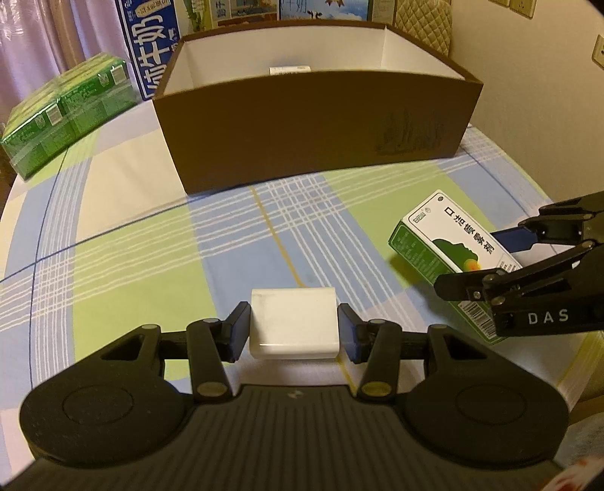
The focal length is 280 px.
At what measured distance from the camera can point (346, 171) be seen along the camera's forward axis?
0.30 m

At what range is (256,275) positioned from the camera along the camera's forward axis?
232 millimetres

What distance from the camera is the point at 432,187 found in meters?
0.29

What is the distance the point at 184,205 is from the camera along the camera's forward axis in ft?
0.91

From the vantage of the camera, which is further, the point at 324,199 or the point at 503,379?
the point at 324,199

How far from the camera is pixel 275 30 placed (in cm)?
34.7

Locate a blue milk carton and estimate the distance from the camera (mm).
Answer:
(151, 38), 334 mm

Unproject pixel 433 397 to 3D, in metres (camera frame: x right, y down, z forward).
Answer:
(0.033, 0.037, 0.053)

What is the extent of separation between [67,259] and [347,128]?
33.2 cm

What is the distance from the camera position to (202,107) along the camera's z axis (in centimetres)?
20.6

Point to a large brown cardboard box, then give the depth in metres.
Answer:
[317,125], 0.248 metres

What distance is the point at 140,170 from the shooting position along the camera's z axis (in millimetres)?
312

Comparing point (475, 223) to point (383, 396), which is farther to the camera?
point (475, 223)

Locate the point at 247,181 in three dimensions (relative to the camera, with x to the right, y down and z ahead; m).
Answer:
(-0.050, -0.062, 0.289)

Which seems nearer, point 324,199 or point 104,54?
point 324,199

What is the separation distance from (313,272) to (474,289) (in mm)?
130

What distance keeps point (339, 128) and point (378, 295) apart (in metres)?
0.16

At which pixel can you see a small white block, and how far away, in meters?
(293,321), 0.149 meters

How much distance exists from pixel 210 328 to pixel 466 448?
0.09 meters

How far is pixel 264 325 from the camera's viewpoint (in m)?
0.15
